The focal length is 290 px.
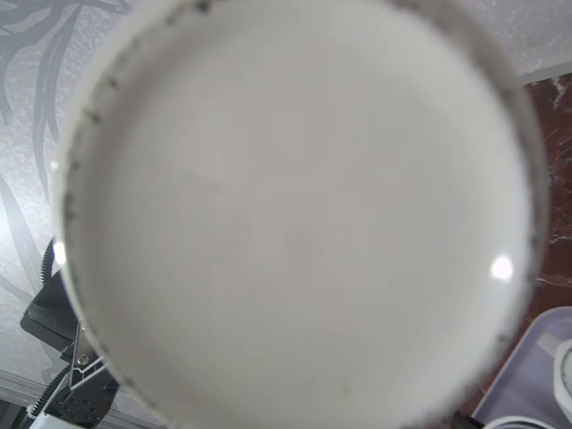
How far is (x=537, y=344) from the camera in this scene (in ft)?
0.99

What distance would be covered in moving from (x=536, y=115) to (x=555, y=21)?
0.12m

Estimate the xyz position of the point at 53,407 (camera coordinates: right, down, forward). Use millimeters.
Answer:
(-247, 192, 292)

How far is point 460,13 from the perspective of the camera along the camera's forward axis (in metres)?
0.50

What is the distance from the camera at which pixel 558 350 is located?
0.20m

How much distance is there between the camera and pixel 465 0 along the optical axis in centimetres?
47.7

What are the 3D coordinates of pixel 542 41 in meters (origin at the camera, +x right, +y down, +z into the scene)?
(0.392, -0.248, 0.464)

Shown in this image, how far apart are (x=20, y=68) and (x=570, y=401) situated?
2.843 feet

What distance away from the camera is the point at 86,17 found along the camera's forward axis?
0.56 metres

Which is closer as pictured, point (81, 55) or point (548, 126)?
point (548, 126)

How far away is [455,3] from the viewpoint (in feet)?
1.60

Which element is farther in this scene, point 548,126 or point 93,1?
point 93,1

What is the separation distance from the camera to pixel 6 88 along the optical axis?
0.55 metres

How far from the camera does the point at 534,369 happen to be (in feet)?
0.97

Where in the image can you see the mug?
(298, 207)

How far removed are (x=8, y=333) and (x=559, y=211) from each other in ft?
3.28

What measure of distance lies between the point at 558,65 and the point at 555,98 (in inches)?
2.65

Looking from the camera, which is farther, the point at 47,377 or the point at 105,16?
the point at 47,377
